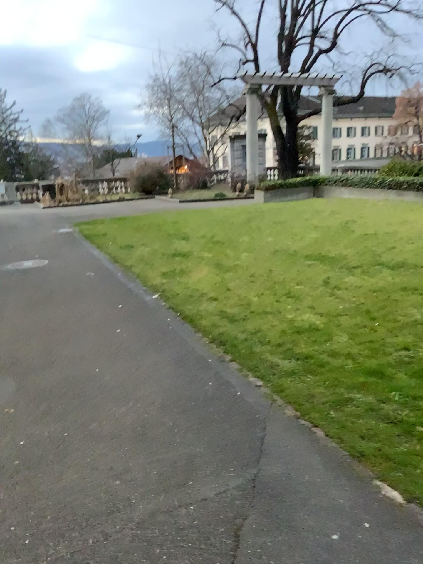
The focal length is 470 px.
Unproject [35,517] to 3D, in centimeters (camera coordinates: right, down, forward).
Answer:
(-77, 107, 207)

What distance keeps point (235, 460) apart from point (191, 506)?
39 centimetres

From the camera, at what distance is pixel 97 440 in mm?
2637

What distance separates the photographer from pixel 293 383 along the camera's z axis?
320cm

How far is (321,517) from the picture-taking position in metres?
1.98

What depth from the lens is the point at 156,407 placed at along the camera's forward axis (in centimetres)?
298

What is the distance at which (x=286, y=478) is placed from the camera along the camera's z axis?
88.0 inches

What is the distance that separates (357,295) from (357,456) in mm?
2640

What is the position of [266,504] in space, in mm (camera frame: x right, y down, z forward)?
(247, 1007, 2064)

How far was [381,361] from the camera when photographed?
133 inches

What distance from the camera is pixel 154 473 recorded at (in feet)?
7.65

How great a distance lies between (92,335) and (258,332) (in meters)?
1.54

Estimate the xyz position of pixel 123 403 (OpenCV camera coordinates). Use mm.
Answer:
(-568, 829, 3053)

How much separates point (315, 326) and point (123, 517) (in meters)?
2.51

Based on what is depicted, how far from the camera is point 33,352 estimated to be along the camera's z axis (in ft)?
13.2

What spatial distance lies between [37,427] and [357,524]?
186 cm

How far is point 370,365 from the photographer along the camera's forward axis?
3328 millimetres

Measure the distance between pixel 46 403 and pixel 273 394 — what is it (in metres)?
1.50
